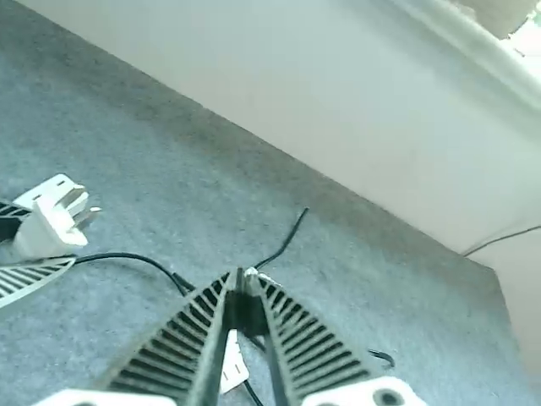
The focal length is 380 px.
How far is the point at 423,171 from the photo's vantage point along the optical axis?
1.781 feet

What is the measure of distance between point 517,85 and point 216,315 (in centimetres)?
48.1

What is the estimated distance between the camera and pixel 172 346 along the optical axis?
0.09m

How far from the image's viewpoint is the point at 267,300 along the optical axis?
0.11 metres

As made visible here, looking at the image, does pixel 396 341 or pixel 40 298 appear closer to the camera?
pixel 40 298

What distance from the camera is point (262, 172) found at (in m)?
0.46

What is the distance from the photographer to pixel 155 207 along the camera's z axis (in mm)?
345

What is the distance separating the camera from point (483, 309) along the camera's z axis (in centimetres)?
53.7

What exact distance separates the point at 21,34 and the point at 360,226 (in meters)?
0.43

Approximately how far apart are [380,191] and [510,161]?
17.2 cm

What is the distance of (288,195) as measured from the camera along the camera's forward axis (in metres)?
0.46

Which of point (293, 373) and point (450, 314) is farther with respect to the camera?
point (450, 314)

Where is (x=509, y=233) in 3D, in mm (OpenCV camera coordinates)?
(354, 47, 592)

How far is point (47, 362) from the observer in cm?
23.3

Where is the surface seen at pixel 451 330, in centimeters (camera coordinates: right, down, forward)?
(21.1, 15.6, 47.0)

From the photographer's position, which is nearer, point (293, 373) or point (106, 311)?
point (293, 373)

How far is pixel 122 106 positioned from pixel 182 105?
7.3 centimetres
